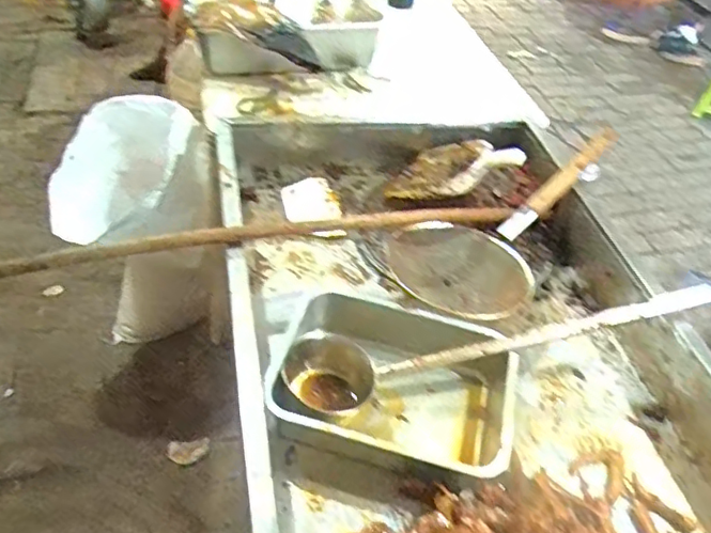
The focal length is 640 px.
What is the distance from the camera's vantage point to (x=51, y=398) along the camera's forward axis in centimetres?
188.1

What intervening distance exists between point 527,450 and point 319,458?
0.364 m

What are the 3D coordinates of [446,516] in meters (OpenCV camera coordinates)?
(0.133, 0.367, 0.934)

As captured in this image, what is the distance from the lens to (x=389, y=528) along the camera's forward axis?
96.3 centimetres

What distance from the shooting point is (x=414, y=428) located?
3.625 ft

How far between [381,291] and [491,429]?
36.6 centimetres

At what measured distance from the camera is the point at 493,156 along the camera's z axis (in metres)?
1.385

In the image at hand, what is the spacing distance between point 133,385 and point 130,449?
214mm

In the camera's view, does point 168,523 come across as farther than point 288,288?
Yes

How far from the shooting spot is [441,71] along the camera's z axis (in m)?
1.885

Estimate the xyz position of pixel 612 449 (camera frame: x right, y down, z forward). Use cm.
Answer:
(44.7, 31.8, 111.2)

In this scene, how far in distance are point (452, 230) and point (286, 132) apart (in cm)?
45.5

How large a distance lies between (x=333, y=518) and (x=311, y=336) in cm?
28.9

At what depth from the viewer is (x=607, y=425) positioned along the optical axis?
1145 millimetres

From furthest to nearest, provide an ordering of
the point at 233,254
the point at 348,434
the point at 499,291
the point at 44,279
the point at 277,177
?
1. the point at 44,279
2. the point at 277,177
3. the point at 499,291
4. the point at 233,254
5. the point at 348,434

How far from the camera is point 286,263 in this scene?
4.581 ft

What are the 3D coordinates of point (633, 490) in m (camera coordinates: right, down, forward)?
(0.461, 0.373, 1.060)

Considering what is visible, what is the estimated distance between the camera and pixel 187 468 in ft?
5.861

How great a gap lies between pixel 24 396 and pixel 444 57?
159.4 centimetres

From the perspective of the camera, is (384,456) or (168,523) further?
(168,523)

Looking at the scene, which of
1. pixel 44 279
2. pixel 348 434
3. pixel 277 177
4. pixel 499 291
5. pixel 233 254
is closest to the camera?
pixel 348 434

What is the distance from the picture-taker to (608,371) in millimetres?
1245

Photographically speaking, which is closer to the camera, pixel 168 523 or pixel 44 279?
pixel 168 523
